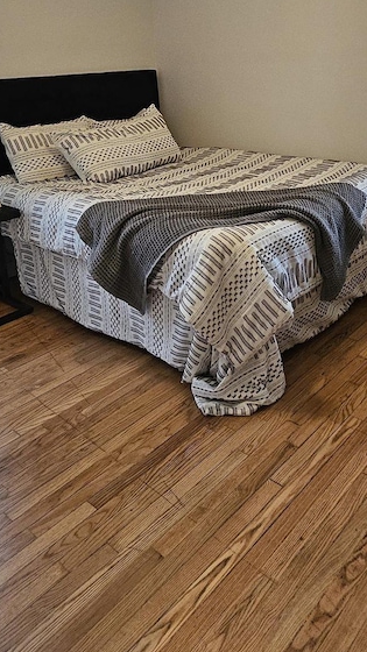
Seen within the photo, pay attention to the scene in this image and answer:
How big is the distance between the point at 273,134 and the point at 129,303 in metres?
1.82

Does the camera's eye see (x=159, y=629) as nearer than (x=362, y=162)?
Yes

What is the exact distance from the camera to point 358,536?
1.68m

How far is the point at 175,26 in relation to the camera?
3.69m

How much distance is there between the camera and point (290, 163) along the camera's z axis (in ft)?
10.5

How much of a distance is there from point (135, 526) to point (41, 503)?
33 cm

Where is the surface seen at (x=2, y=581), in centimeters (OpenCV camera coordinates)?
(-48, 66, 168)

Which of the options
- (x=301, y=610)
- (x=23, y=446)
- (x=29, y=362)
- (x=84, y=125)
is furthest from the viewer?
(x=84, y=125)

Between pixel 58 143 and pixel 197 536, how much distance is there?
93.7 inches

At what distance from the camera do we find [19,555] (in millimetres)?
1749

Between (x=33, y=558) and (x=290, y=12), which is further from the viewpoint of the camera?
(x=290, y=12)

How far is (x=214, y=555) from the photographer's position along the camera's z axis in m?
1.68

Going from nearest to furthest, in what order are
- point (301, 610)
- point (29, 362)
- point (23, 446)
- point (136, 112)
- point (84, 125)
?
point (301, 610), point (23, 446), point (29, 362), point (84, 125), point (136, 112)

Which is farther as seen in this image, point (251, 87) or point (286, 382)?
point (251, 87)

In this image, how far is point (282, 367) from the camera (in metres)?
2.36

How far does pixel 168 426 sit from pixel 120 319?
26.5 inches

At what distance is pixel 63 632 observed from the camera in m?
1.54

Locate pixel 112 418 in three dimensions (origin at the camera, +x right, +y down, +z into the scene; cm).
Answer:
(-27, 33, 225)

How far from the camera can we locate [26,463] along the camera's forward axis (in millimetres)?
2073

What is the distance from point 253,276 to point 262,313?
0.15 meters

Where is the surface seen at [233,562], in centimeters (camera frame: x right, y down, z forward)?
(15, 62, 165)

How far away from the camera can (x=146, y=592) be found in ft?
5.28

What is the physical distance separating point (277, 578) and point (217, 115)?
308cm
